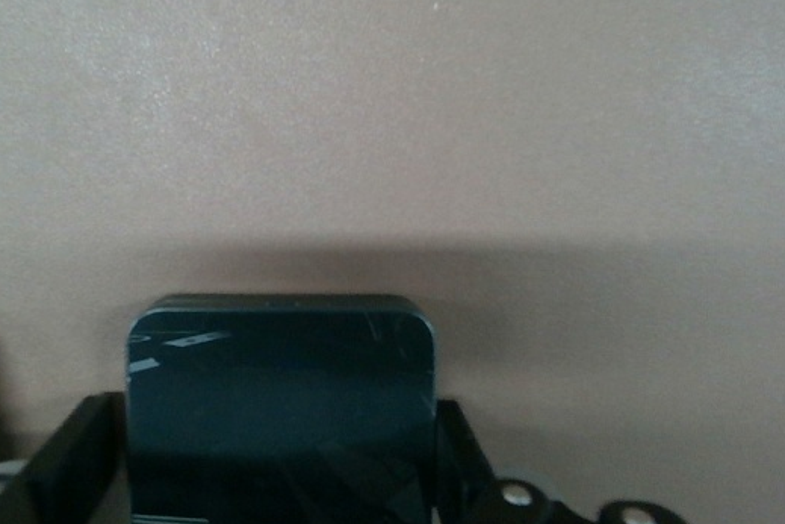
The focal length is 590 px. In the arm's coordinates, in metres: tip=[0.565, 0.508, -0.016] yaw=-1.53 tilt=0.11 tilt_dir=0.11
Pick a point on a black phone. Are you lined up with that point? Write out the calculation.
Black phone: at (282, 371)
Spot straight below the gripper: (275, 418)
Error right in the picture: about 0.004 m
Error up in the picture: about 0.022 m
Picture right, in the arm's axes = (cos(yaw), sin(yaw)) = (cos(-1.53), sin(-1.53)) = (0.041, -0.999)
Picture up, in the arm's axes = (-sin(yaw), cos(yaw)) = (0.999, 0.041)
Move = error right * picture right + error up * picture up = 0.004 * (0.041, -0.999) + 0.022 * (0.999, 0.041) = (0.022, -0.003) m
New position = tip + move = (0.565, 0.508) + (0.022, -0.003) = (0.587, 0.505) m
Distance to move = sqrt(0.022^2 + (-0.003)^2) = 0.022 m
Lined up (within 0.02 m)? 0.022 >= 0.02, so no
